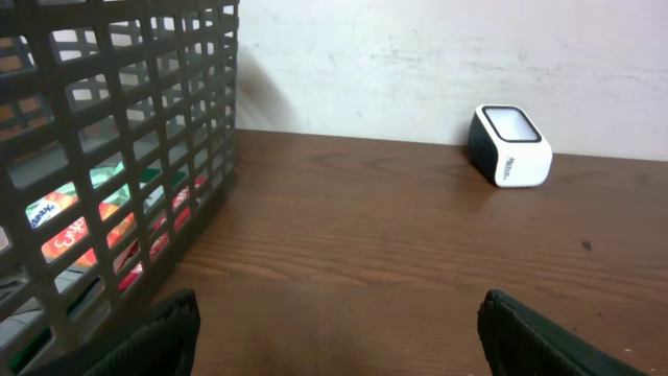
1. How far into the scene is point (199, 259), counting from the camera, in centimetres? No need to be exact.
34
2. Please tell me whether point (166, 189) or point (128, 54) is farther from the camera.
point (166, 189)
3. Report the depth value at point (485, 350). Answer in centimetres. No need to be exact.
9
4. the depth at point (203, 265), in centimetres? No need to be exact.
33
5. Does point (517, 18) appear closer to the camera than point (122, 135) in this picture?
No
